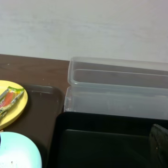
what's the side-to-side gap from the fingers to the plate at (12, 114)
12.8 centimetres left.
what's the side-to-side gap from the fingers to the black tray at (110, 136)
7.7 centimetres right.
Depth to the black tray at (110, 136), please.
30.1 centimetres.
